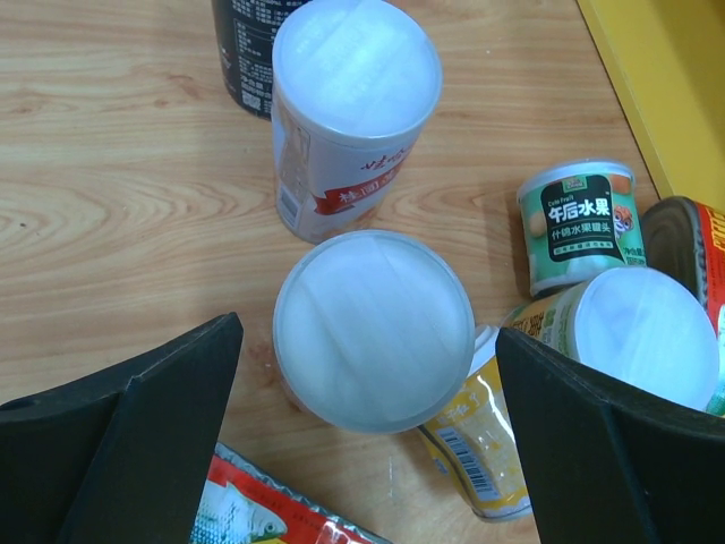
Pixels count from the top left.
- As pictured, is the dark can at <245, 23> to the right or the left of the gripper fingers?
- Left.
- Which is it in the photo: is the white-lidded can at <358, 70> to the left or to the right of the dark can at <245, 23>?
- Right.
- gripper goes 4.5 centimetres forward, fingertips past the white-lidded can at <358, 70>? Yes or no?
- No.
